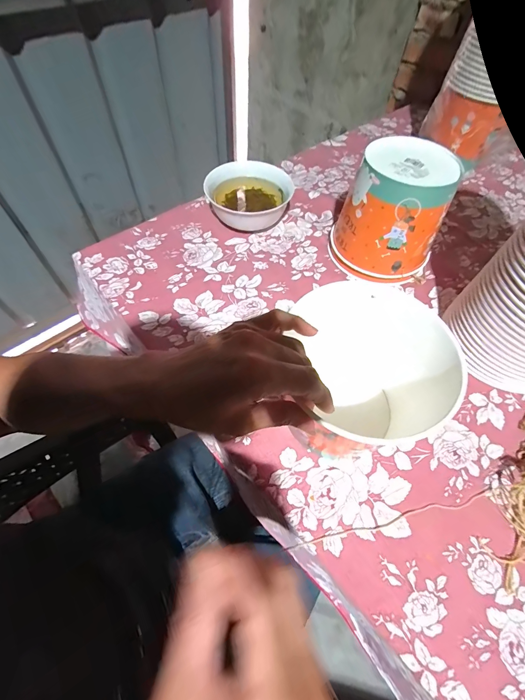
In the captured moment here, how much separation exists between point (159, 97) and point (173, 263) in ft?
3.045

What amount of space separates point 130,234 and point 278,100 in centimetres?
91.1

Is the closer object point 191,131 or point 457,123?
point 457,123

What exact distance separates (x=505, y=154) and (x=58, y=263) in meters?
1.923

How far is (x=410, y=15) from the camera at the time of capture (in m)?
0.777

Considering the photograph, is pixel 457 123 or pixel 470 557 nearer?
pixel 470 557

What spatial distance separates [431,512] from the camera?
333 mm

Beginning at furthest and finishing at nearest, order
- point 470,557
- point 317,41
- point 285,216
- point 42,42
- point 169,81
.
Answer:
point 169,81
point 317,41
point 42,42
point 285,216
point 470,557

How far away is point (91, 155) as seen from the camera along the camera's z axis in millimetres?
1228

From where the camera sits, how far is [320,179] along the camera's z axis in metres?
0.646

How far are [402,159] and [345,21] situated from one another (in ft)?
2.215

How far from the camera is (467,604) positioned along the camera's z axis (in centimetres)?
29.3

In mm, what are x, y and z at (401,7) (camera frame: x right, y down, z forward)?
(334, -826, 755)

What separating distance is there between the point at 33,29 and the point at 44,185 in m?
0.677

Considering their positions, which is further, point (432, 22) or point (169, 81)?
point (169, 81)

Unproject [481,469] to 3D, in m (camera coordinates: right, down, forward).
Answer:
(0.251, 0.137, 0.359)

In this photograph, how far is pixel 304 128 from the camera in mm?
1072

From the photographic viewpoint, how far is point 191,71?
104.7cm

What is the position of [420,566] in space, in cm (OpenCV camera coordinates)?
(15.5, 21.2, 30.7)

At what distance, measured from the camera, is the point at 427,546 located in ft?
1.038

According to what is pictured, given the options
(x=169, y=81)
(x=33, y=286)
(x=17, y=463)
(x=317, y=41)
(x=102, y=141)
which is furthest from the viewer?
(x=33, y=286)

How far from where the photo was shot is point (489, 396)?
40.8cm

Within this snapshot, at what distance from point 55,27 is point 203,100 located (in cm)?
49.7
